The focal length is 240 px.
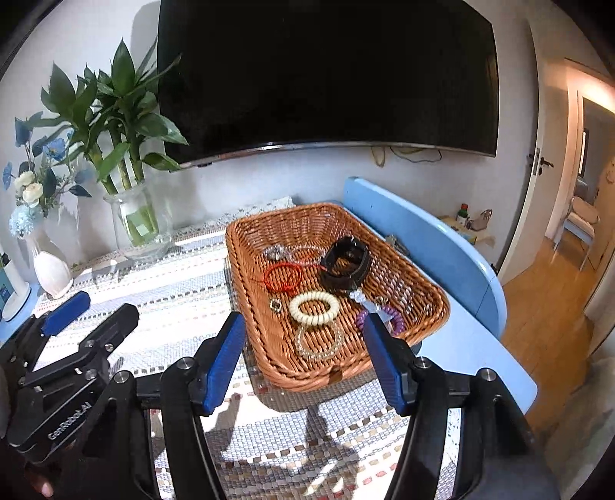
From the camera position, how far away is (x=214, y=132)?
1.063 ft

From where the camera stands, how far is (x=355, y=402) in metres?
0.189

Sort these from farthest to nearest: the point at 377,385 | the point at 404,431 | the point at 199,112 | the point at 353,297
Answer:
the point at 199,112
the point at 353,297
the point at 377,385
the point at 404,431

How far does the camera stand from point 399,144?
446 millimetres

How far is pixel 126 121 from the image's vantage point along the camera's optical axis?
246mm

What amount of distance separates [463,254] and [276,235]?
0.288 metres

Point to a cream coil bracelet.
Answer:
(313, 307)

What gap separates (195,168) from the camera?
43.3 cm

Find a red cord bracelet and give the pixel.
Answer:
(282, 277)

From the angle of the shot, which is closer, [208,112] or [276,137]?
[208,112]

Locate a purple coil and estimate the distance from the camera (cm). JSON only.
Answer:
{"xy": [396, 319], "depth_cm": 24.1}

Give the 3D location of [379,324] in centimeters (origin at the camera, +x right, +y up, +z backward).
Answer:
(3.4, -3.2, -10.4)

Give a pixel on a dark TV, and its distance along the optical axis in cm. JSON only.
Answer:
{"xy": [327, 77], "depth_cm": 32.9}

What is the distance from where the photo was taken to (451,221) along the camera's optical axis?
0.762 metres

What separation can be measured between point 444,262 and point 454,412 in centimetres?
21.0

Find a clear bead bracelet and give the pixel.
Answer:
(318, 340)

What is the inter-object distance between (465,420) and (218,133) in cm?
42.3

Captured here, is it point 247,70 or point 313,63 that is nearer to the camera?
point 247,70

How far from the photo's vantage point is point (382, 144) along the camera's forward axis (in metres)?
0.436

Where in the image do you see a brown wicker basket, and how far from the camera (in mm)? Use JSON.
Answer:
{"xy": [408, 269], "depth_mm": 252}

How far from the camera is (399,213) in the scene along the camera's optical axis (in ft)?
1.232

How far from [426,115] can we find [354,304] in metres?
0.469

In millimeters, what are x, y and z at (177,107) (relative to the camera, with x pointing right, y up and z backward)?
(-202, 235, -279)
